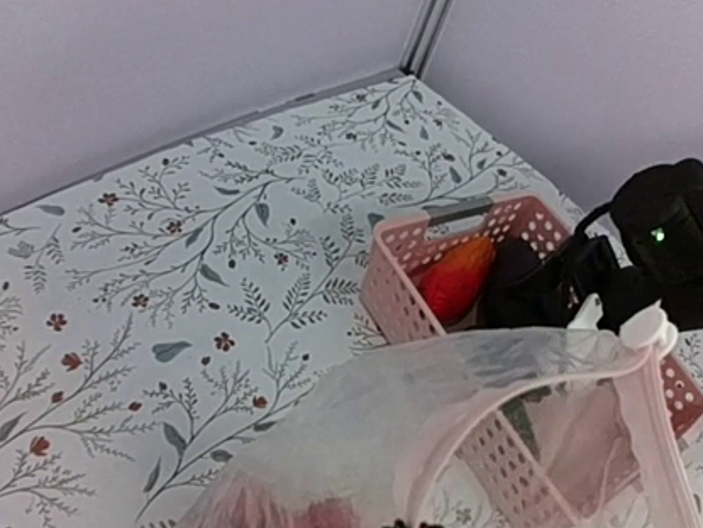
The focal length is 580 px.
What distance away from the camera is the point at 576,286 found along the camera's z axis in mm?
412

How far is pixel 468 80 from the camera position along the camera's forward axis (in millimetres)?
826

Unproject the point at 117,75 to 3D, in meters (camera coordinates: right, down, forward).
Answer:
(-0.227, -0.178, 0.505)

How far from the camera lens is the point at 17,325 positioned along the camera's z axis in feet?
1.384

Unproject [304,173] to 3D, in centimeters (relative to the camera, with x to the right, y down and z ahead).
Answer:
(-5.2, -9.9, 62.5)

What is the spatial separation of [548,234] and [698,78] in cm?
29.3

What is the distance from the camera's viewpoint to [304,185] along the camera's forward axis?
2.010 ft

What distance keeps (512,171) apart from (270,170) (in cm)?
32.4

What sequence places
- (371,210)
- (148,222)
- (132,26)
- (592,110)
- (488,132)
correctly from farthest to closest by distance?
1. (488,132)
2. (592,110)
3. (371,210)
4. (148,222)
5. (132,26)

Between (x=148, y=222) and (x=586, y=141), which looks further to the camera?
(x=586, y=141)

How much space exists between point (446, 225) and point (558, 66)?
0.313 meters

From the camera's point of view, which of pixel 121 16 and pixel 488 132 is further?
pixel 488 132

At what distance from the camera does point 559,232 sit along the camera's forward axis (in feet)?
1.819

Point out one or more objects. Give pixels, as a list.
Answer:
- clear zip-top bag (553, 417)
- pink zipper (669, 484)

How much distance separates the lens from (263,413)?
0.435 metres

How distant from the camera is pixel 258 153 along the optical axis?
628mm

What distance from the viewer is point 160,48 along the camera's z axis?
519 millimetres

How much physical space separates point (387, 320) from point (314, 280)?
83mm
